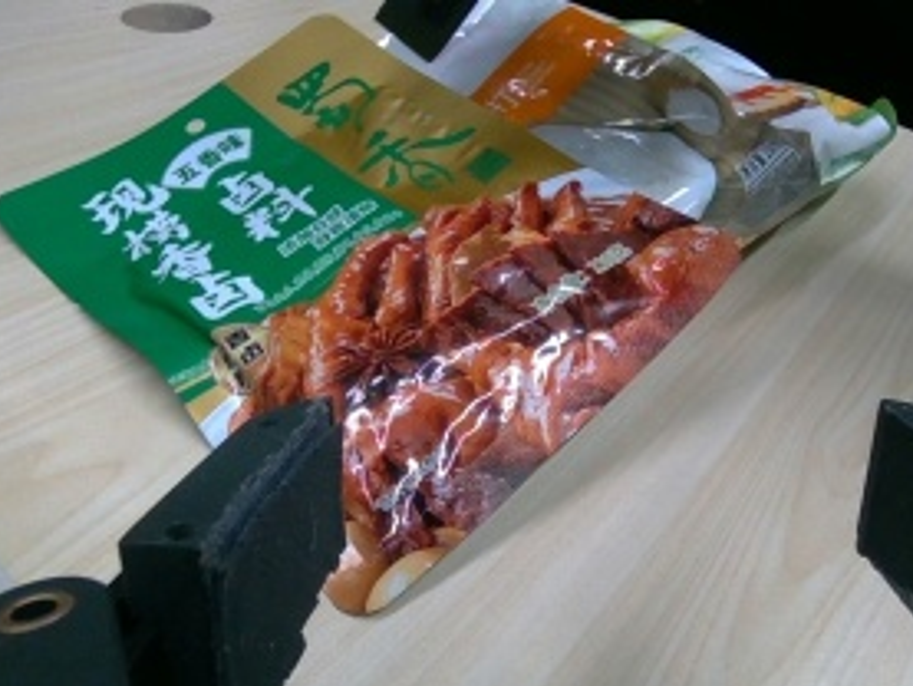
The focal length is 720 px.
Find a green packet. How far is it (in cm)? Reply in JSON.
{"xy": [199, 229], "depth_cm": 26.4}
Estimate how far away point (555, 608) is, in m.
0.189
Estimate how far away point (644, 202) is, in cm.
24.5
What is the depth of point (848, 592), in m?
0.203
